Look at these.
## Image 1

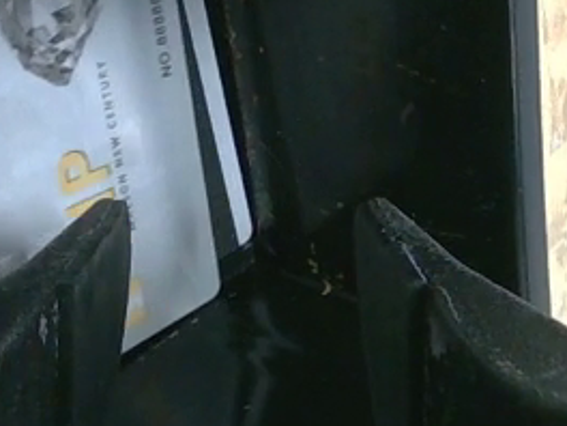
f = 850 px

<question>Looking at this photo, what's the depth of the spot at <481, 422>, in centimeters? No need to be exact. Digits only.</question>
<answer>7</answer>
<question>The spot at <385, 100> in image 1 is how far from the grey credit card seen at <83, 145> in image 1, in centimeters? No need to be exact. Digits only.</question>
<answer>6</answer>
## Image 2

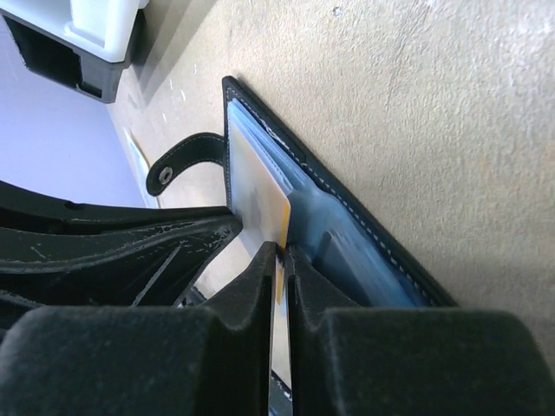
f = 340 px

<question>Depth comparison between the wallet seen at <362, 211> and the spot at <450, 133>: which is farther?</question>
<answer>wallet seen at <362, 211></answer>
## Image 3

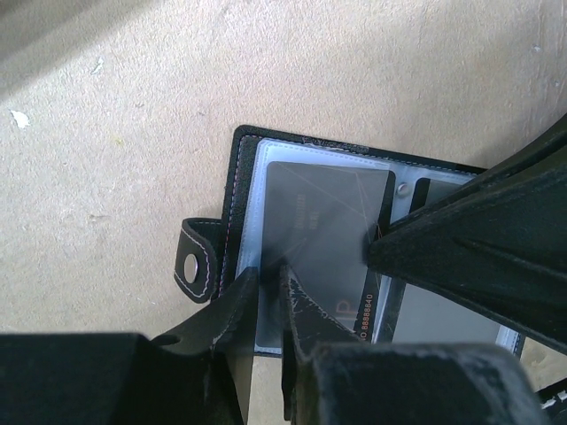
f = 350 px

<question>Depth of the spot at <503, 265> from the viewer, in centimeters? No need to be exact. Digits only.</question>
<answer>12</answer>
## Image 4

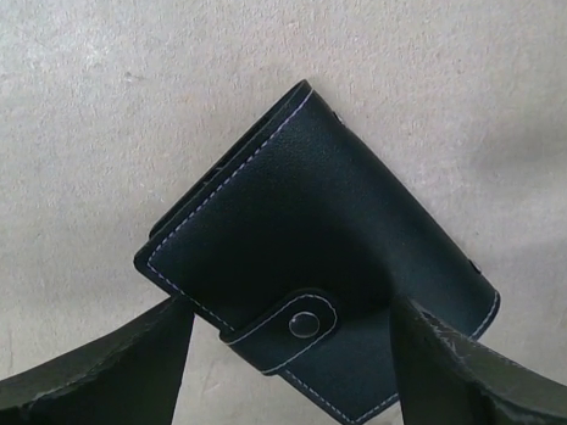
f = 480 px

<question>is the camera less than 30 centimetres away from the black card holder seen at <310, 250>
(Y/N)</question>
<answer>Y</answer>
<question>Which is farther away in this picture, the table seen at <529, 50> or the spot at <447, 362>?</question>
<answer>table seen at <529, 50></answer>
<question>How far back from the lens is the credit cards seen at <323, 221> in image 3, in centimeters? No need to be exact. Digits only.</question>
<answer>15</answer>
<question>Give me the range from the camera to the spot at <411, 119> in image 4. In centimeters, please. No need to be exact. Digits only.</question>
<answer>16</answer>
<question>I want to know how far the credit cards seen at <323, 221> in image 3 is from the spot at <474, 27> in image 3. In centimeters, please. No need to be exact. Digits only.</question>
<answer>11</answer>
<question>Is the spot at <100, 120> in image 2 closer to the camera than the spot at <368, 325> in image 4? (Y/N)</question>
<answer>N</answer>
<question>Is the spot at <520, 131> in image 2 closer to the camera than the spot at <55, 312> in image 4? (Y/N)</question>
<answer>Y</answer>
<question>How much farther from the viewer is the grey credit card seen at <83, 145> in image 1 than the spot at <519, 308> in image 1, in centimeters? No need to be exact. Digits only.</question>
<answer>7</answer>
